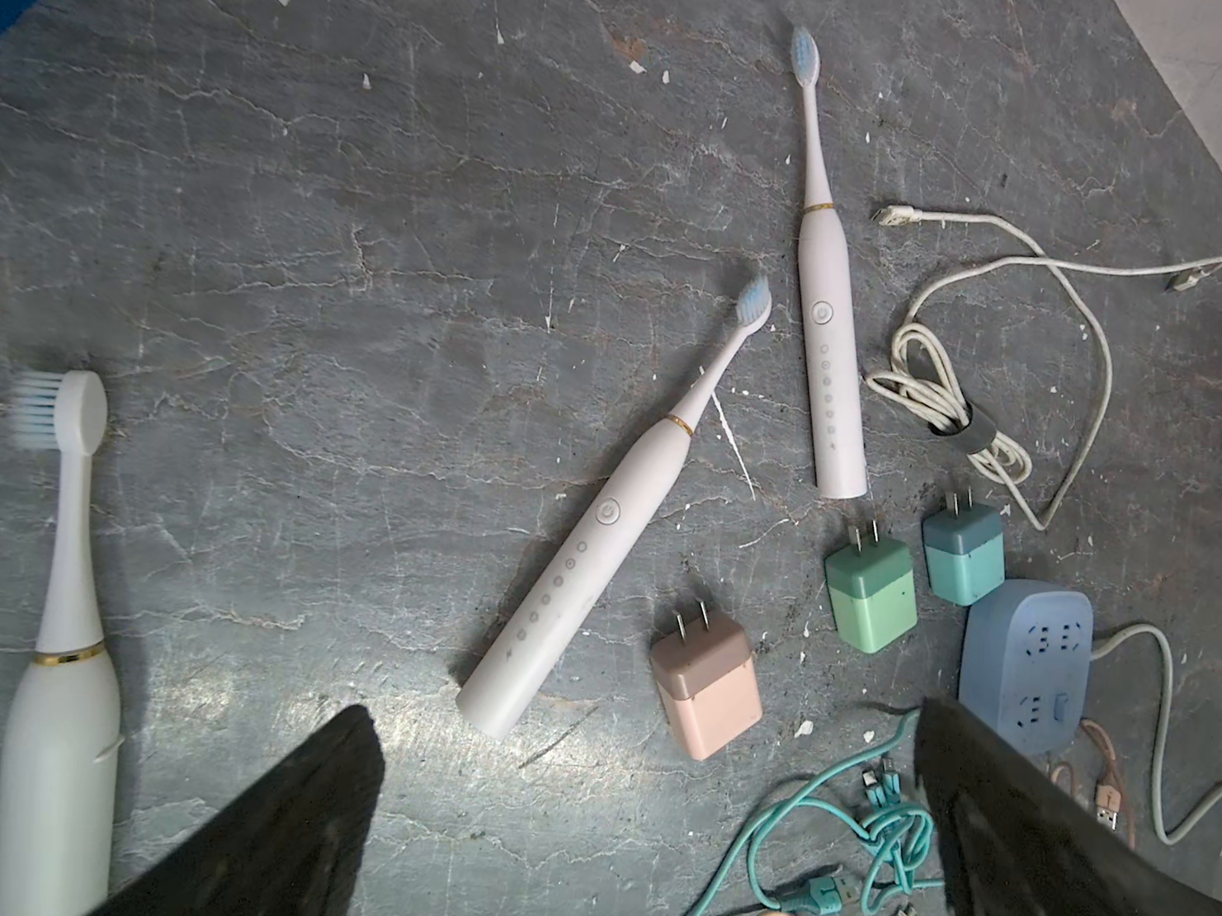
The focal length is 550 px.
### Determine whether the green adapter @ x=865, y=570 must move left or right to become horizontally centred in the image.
left

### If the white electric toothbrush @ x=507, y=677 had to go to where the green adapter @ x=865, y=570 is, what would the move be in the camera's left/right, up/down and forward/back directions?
right 16.3 cm / up 1.9 cm / forward 7.6 cm

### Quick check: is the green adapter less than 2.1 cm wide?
no

